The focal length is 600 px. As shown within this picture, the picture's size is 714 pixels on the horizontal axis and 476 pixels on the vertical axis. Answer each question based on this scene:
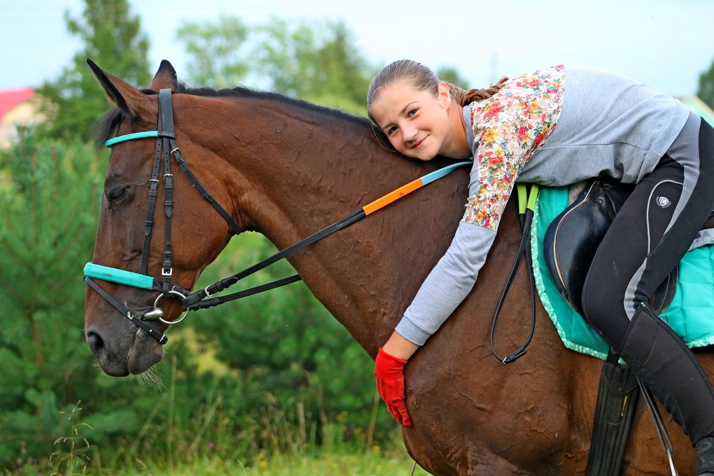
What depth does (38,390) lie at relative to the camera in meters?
5.14

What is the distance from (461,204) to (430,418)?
917 millimetres

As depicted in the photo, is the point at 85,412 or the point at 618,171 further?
the point at 85,412

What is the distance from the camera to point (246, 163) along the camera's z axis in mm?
2662

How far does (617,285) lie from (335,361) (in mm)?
3863

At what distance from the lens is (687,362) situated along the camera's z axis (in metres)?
2.23

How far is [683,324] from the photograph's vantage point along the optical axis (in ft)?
7.54

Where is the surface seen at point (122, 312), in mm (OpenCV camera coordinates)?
(-999, 319, 2551)

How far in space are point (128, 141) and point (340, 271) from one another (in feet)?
3.53

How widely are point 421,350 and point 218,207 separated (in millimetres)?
1061

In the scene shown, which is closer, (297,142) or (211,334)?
(297,142)

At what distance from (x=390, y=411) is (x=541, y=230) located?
3.26 ft

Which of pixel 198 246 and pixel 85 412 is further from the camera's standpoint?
pixel 85 412

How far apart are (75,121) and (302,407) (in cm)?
2176

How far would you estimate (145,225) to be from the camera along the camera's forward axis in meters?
2.52

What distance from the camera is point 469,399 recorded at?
7.74ft

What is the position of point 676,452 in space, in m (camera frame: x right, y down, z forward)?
(1.27, 0.85, 2.37)

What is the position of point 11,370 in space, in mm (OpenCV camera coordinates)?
(-2843, 1088, 4910)

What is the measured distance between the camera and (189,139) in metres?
2.60

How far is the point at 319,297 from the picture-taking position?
9.05ft

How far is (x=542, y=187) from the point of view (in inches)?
102
